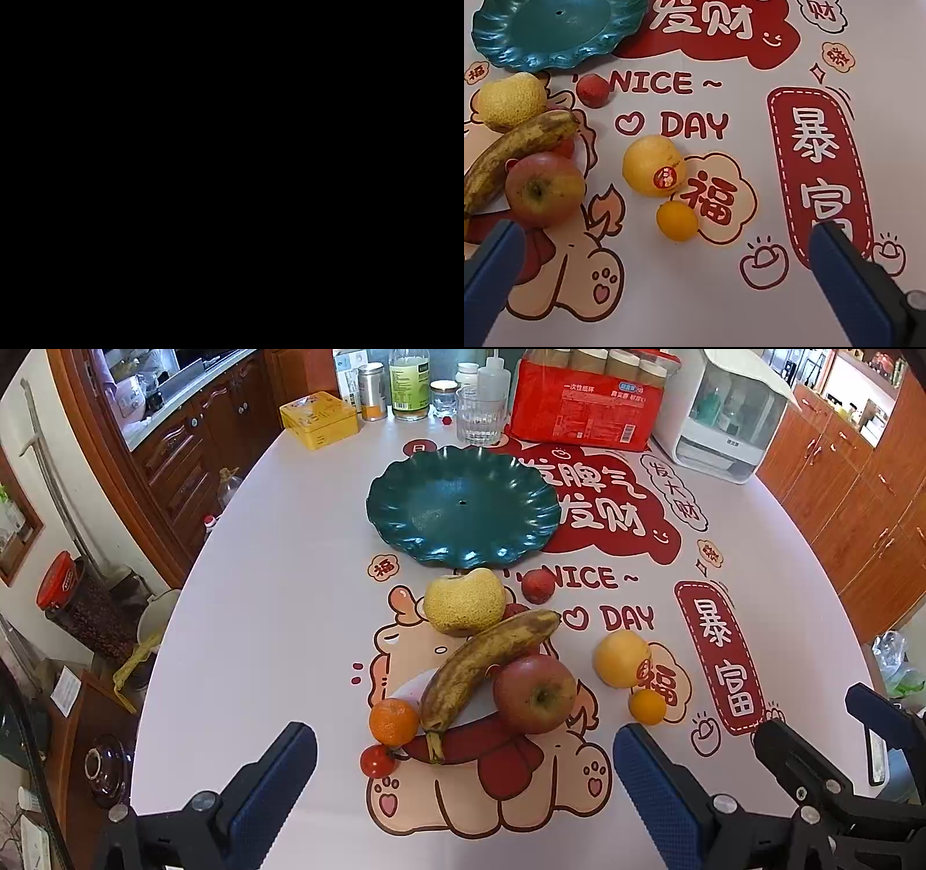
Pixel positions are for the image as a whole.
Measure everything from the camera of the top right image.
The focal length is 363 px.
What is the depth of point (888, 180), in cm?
33.9
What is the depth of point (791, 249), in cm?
29.9
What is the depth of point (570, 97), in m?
0.393
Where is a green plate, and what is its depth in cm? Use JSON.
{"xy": [506, 20], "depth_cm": 45.8}
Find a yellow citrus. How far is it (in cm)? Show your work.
Pixel: (653, 166)
Edges: (635, 140), (672, 195)
Size in the image = √((672 − 635)² + (195 − 140)²) = 66 px
True size ≈ 5.6 cm
Distance = focal length × true size ÷ size in the image = 363 × 5.6 ÷ 66 = 30.8 cm
